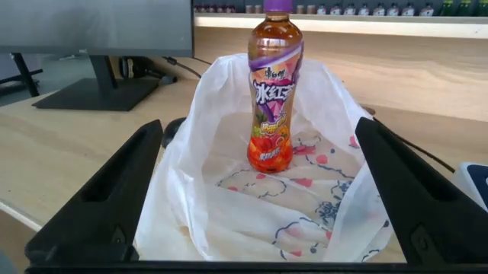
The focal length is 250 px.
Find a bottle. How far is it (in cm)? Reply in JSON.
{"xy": [272, 90], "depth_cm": 28.9}
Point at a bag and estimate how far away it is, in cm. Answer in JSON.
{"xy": [221, 221], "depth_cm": 26.4}
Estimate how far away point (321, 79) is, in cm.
35.5
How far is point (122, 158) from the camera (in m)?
0.09
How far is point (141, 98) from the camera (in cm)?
57.8
